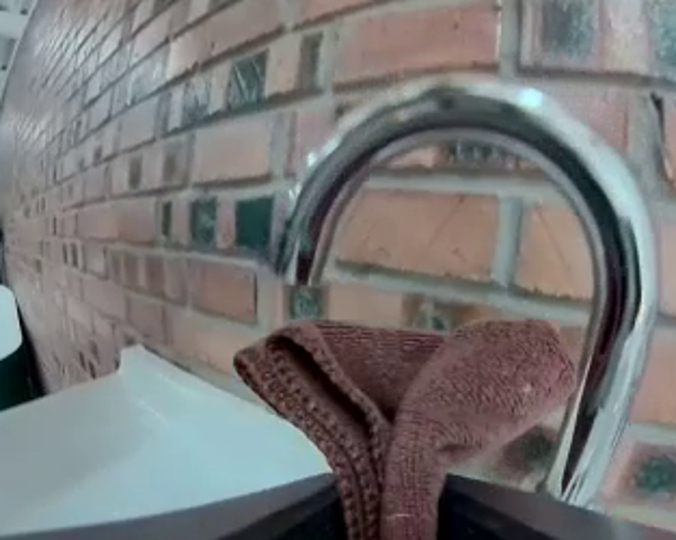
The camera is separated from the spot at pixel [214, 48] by 0.300 m.
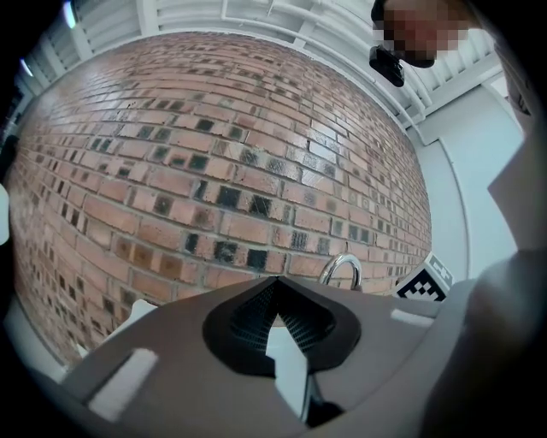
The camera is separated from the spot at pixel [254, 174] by 0.316 m.
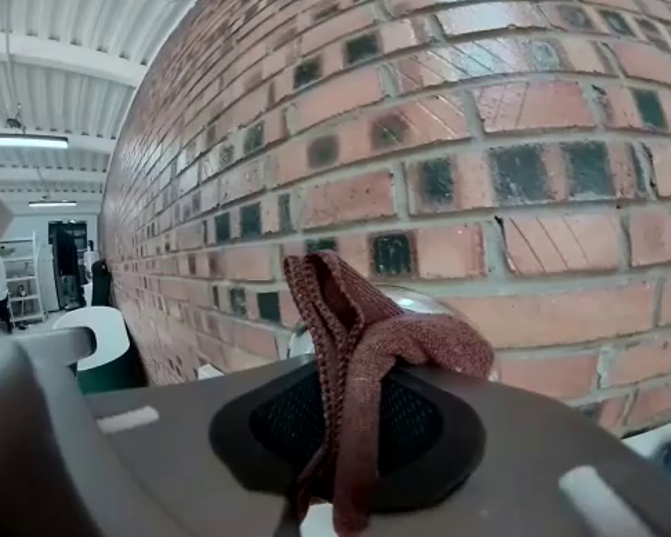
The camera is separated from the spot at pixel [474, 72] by 0.118 m.
